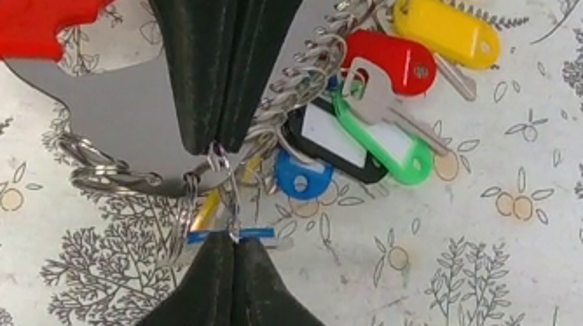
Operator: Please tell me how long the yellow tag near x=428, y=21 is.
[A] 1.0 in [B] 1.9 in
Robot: B
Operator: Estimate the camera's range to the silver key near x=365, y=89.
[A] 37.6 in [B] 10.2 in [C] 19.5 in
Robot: B
